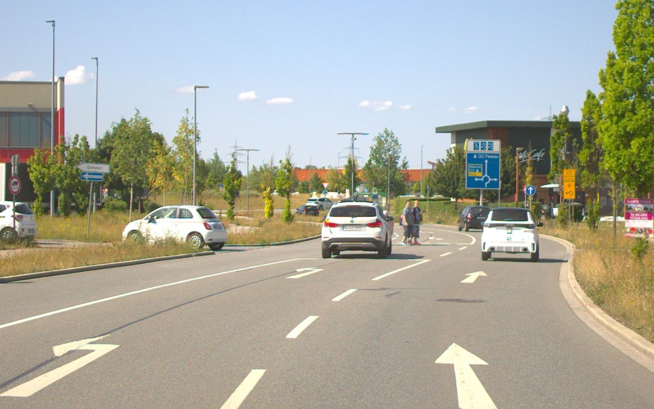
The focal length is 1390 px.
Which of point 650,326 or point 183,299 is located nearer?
point 650,326

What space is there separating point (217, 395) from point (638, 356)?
5410 millimetres

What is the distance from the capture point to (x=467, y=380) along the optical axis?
11.9 m

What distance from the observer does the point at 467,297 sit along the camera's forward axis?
73.2ft

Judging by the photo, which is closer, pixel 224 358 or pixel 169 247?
pixel 224 358

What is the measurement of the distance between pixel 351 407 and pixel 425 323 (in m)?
7.41

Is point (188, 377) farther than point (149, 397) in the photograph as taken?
Yes

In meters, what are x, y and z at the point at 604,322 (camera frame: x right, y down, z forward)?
(3.64, 1.54, 18.19)

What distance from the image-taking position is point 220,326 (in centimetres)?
1662

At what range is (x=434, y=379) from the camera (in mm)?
11895

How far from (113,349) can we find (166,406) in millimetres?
3710

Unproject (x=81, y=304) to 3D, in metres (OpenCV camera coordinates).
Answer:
(-3.63, 1.46, 20.48)

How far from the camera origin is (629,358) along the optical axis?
13.9m

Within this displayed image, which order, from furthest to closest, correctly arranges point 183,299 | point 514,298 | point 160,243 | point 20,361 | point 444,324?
1. point 160,243
2. point 514,298
3. point 183,299
4. point 444,324
5. point 20,361

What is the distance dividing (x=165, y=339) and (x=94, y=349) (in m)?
1.14

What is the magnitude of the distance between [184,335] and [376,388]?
455cm

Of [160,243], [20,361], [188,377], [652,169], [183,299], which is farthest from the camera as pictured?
[160,243]

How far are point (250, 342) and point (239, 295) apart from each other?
735cm

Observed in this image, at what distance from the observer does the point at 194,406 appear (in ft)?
33.1

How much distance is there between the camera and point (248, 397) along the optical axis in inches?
420

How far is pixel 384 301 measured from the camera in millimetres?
21238

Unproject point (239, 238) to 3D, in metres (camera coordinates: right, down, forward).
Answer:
(-2.93, 1.14, 46.54)

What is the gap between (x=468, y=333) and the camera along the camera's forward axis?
16341mm
